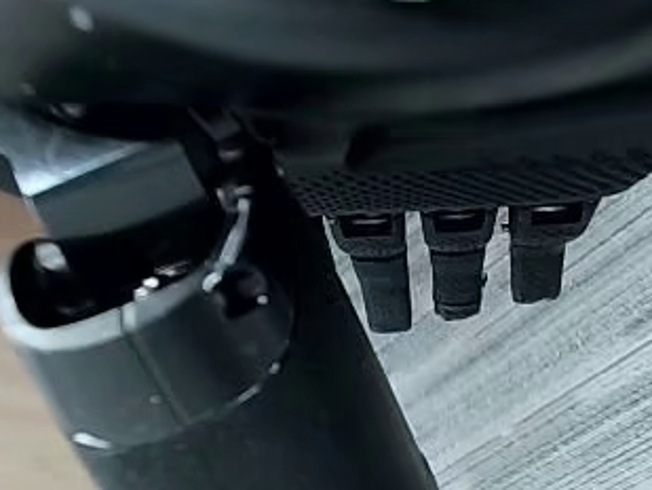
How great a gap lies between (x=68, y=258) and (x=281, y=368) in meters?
0.026

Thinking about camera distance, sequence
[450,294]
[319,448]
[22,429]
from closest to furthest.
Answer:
[319,448]
[450,294]
[22,429]

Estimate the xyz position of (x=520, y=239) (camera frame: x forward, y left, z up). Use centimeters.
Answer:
(12.7, -3.9, 0.1)

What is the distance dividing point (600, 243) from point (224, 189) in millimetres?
628

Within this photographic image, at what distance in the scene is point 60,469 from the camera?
947 millimetres

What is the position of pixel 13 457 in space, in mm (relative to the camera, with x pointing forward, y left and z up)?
(913, 442, -302)

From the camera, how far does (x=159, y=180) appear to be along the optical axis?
67mm

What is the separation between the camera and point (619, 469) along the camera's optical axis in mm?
552

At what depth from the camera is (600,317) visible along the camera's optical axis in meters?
0.607

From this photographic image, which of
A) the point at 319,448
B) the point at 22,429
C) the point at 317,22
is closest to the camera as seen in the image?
the point at 317,22

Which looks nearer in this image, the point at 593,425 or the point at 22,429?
the point at 593,425

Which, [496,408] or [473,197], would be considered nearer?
[473,197]

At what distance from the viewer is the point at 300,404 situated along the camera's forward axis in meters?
0.075

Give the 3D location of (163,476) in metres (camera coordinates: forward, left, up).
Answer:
(0.075, 0.019, -0.027)

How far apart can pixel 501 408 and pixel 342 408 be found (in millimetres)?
616

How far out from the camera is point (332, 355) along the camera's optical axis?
0.079m

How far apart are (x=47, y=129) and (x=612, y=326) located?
61.7 centimetres

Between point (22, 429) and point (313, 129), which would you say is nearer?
point (313, 129)

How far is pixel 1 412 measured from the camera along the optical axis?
930 millimetres

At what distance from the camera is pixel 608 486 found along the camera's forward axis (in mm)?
553

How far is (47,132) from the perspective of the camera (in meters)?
0.068
